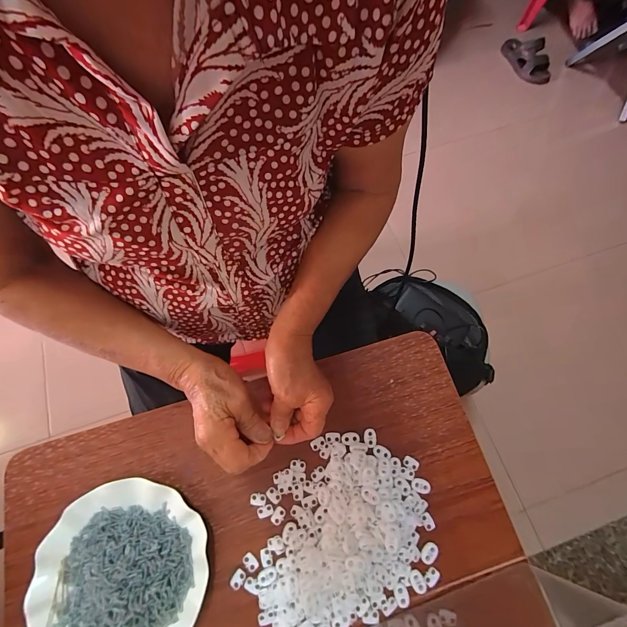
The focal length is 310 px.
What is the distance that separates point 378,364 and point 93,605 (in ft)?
1.31

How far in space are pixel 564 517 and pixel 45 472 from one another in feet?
6.97

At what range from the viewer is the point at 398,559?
1.168 ft

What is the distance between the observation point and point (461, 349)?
66.0 centimetres

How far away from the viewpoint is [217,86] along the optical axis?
0.15m

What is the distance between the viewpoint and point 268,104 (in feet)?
0.64

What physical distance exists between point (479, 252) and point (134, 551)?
219.0 cm

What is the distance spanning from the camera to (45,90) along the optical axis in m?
0.16

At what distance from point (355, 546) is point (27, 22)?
0.46 m

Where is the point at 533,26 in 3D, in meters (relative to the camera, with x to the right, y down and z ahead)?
(1.033, -1.345, 1.454)

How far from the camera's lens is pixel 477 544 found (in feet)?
1.20

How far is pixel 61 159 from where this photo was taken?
0.18 meters

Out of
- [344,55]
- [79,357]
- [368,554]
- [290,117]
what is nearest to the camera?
[344,55]

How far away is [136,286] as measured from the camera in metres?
0.30

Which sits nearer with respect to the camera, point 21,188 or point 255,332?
point 21,188

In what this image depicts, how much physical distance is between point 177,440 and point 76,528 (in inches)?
5.25

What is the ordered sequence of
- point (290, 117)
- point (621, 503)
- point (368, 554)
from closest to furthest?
1. point (290, 117)
2. point (368, 554)
3. point (621, 503)

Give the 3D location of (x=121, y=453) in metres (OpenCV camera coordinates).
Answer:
(-0.246, 0.179, 0.397)

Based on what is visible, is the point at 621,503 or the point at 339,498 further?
the point at 621,503

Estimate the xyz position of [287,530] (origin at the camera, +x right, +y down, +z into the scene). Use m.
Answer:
(-0.031, 0.255, 0.365)

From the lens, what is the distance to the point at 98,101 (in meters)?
0.16

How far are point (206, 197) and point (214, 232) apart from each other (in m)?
0.03
